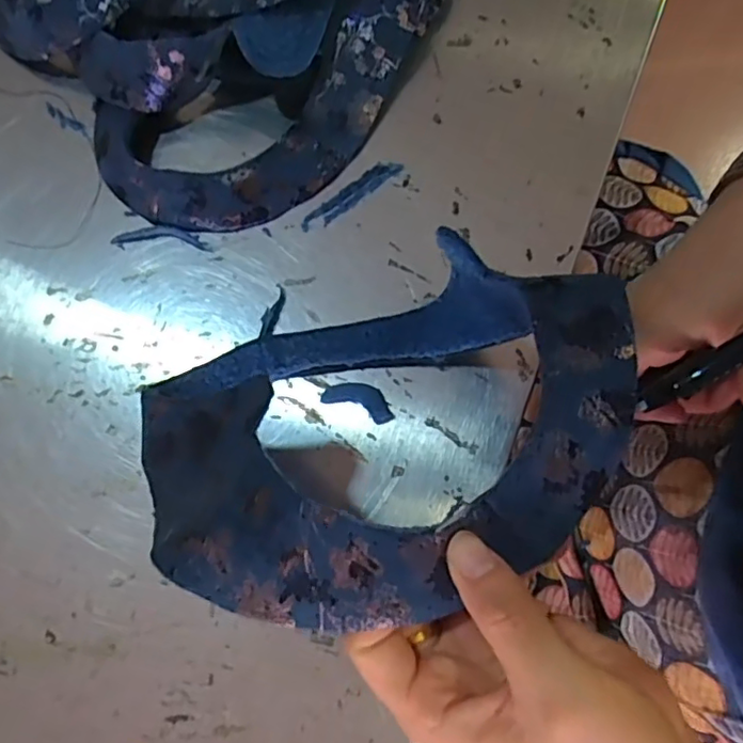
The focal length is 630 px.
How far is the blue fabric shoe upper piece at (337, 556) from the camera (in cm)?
28.6
